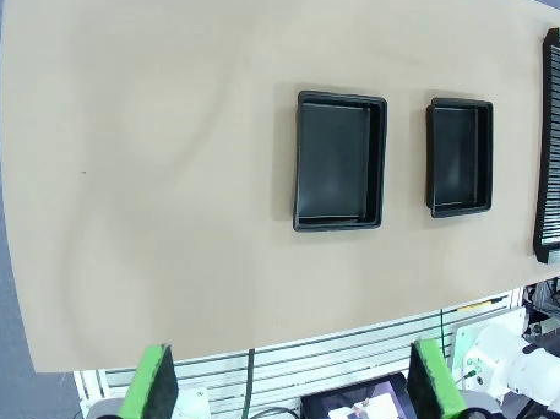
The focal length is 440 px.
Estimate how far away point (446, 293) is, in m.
0.758
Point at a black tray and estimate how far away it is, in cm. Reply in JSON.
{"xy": [342, 128], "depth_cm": 62.7}
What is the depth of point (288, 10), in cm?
56.6
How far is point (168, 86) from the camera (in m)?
0.530
